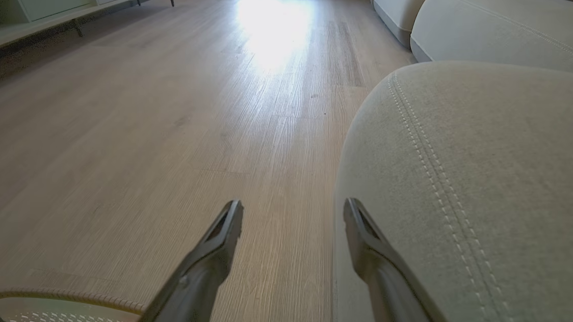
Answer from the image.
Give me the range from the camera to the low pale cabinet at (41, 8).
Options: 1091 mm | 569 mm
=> 1091 mm
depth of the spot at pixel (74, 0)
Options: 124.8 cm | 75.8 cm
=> 124.8 cm
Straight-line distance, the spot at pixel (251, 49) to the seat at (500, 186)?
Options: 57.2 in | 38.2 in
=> 57.2 in
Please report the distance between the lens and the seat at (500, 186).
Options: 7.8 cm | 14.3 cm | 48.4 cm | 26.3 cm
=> 14.3 cm
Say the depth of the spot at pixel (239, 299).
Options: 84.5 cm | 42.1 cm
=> 42.1 cm
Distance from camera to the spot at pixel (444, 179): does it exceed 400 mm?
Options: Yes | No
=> No
